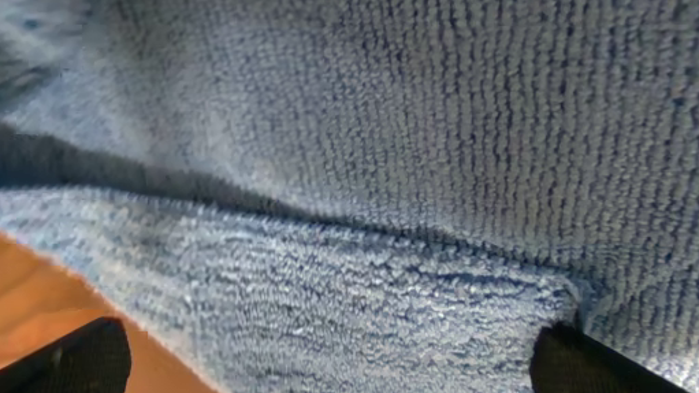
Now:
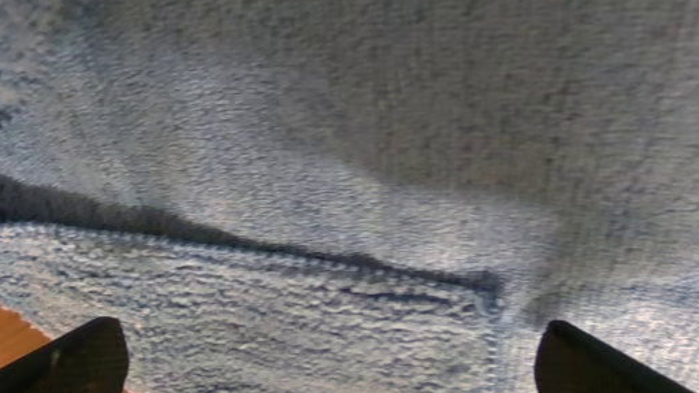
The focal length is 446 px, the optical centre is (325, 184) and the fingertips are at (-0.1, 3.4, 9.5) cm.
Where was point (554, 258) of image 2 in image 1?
[680, 232]
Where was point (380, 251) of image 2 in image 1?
[451, 221]
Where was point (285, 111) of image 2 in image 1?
[333, 53]
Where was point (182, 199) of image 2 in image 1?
[228, 161]
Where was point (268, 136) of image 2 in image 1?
[315, 85]
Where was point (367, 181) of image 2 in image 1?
[432, 136]
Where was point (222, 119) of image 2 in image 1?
[265, 67]
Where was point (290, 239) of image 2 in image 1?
[344, 206]
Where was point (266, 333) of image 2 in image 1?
[323, 315]
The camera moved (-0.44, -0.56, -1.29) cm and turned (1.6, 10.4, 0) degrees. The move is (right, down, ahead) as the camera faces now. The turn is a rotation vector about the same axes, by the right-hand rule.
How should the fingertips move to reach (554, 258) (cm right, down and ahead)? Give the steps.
Match in image 1: (680, 232)
Lens distortion: small
With the camera's turn undone = (680, 232) rotated by (-1.6, -10.4, 0) degrees = (564, 239)
Shift in y = 239 - 258 = -19 px
Pixels from centre = 239 - 184 = 55 px
Depth = (focal length * move down - pixels from centre * move ahead) / shift = (446 * (-0.56) - 55 * (-1.29)) / (-19) = (-249.76 - (-70.95)) / (-19) = -178.81 / (-19) = 9.4 cm
Right of the camera = (x - centre x) * depth / focal length = (554 - 325) * 9.4 / 446 = 4.8 cm
Down from the camera = (y - centre y) * depth / focal length = (258 - 184) * 9.4 / 446 = 1.6 cm
From the fingertips = (right, down, depth) - fingertips = (4.8, 1.6, 9.4) - (-0.1, 3.4, 9.5) = (4.9, -1.8, -0.1) cm
Would closing now pinch that exact spot? maybe
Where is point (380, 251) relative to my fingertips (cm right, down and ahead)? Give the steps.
Match in image 1: (451, 221)
Lens distortion: small
With the camera's turn undone = (451, 221) rotated by (-1.6, -10.4, 0) degrees = (367, 232)
Shift in y = 232 - 251 = -19 px
Pixels from centre = 232 - 184 = 48 px
Depth = (focal length * move down - pixels from centre * move ahead) / shift = (446 * (-0.56) - 48 * (-1.29)) / (-19) = (-249.76 - (-61.92)) / (-19) = -187.84 / (-19) = 9.9 cm
Right of the camera = (x - centre x) * depth / focal length = (380 - 325) * 9.9 / 446 = 1.2 cm
Down from the camera = (y - centre y) * depth / focal length = (251 - 184) * 9.9 / 446 = 1.5 cm
From the fingertips = (right, down, depth) - fingertips = (1.2, 1.5, 9.9) - (-0.1, 3.4, 9.5) = (1.3, -1.9, 0.4) cm
Would closing now pinch that exact spot? maybe
